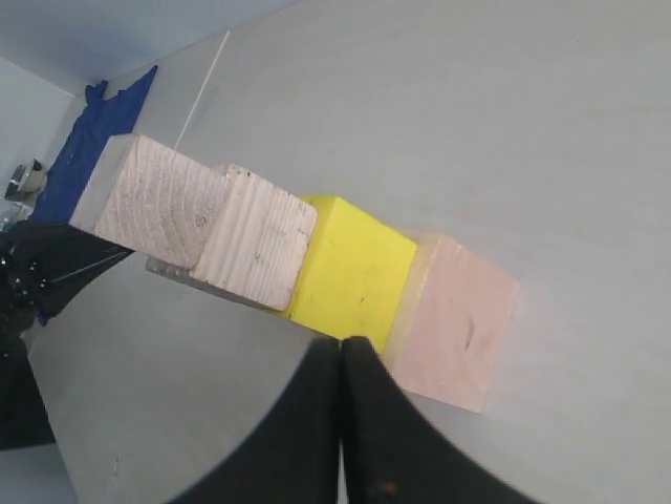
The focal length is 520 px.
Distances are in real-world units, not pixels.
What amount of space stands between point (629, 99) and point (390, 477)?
311 mm

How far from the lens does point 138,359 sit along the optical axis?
647 millimetres

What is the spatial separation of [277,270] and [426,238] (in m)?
0.082

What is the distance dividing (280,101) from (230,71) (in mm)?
212

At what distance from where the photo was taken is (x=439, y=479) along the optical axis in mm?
65

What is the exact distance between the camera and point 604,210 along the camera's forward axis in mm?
290

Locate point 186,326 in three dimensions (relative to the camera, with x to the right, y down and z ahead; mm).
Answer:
(-168, 107, 592)

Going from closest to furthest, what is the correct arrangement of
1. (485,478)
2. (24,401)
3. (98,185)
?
(485,478), (98,185), (24,401)

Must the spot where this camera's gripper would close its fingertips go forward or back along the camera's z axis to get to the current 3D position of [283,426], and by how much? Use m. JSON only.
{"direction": "back", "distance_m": 0.040}

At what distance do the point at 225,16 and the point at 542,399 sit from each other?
2.560 feet

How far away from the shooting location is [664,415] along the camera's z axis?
23.3 centimetres

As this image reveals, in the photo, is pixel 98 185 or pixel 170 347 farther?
pixel 170 347

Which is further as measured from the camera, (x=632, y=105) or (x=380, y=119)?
(x=380, y=119)

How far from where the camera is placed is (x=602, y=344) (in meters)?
0.264

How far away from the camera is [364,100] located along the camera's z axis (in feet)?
1.657

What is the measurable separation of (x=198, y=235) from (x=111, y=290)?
0.696 metres

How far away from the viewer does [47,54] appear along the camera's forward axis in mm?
1562

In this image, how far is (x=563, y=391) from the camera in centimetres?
26.9

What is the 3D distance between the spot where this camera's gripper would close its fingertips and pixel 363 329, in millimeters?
125

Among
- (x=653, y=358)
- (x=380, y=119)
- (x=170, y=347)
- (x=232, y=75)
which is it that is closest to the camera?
(x=653, y=358)

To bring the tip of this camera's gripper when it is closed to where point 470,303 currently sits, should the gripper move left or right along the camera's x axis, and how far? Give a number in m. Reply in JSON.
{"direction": "right", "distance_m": 0.071}

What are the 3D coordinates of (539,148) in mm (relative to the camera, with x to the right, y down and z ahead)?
(134, -54, 337)

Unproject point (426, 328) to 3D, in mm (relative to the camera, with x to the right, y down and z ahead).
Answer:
(46, 48, 256)

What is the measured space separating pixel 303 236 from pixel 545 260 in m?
0.158

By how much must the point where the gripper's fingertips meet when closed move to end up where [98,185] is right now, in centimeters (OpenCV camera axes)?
(-8.7, -5.1, 6.9)

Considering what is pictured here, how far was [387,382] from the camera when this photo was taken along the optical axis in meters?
0.094
